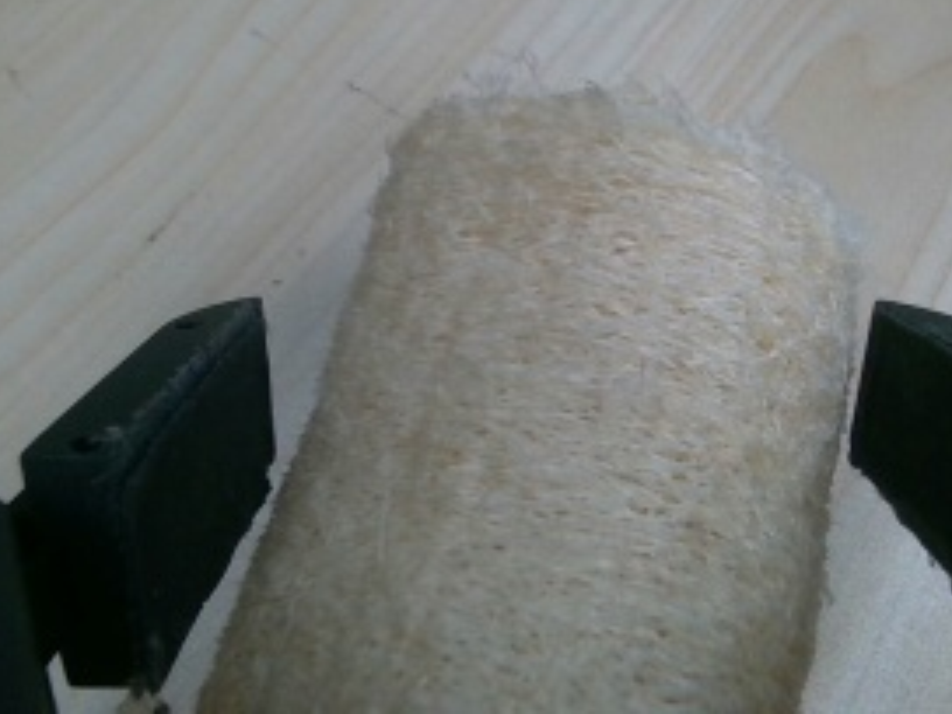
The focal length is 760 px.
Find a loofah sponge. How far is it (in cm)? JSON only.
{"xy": [540, 551], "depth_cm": 6.5}
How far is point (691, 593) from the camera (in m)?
0.067
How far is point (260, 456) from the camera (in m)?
0.091
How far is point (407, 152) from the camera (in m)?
0.090
